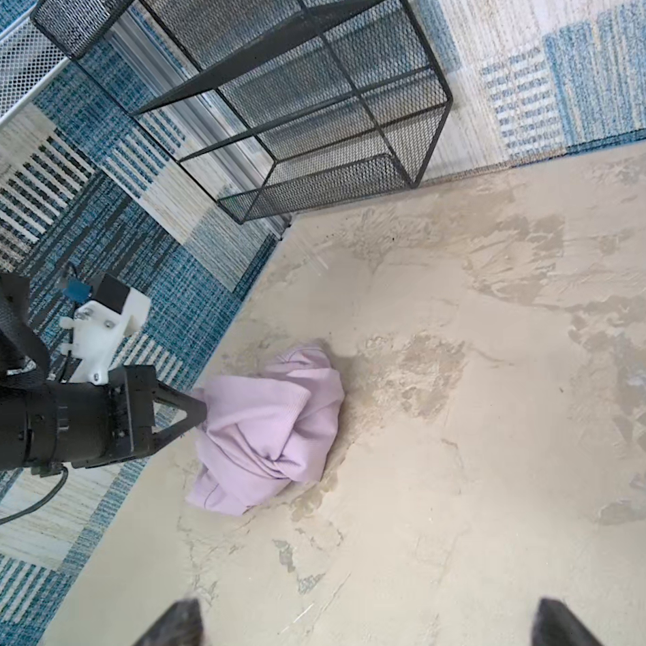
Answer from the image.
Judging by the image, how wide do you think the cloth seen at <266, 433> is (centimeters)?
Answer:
I'd say 10.8 cm.
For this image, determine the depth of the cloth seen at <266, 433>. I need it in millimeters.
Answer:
Estimated at 425 mm.
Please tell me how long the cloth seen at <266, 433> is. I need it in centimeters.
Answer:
Around 15.5 cm long.
